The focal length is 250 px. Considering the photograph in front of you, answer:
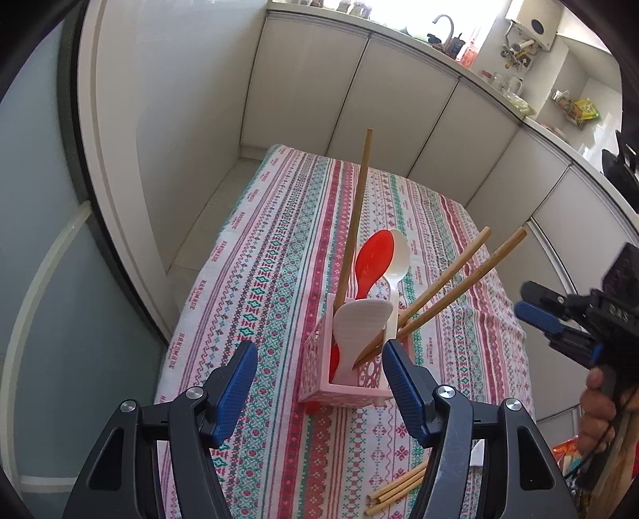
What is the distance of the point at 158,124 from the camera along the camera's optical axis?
1.127ft

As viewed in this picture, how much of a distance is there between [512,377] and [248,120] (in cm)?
124.3

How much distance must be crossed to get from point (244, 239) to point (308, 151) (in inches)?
33.50

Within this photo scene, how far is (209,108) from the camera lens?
1.756 feet

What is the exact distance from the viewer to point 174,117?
1.276 ft

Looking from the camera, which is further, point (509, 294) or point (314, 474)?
point (509, 294)

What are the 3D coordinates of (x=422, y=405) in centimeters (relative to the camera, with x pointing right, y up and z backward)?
(3.4, -4.1, -6.9)

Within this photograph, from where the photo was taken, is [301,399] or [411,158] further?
[411,158]

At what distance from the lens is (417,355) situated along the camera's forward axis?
305 millimetres

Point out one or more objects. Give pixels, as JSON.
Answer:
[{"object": "faucet", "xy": [451, 32]}]

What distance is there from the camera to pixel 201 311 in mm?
255

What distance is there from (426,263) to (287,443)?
379mm

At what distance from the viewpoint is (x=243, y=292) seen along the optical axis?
11.26 inches

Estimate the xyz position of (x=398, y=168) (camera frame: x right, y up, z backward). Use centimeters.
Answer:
(36.7, 53.0, -103.6)

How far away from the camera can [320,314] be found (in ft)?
0.99

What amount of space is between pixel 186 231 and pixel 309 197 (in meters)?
0.47

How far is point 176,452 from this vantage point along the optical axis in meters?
0.04

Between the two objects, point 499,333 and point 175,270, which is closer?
point 499,333
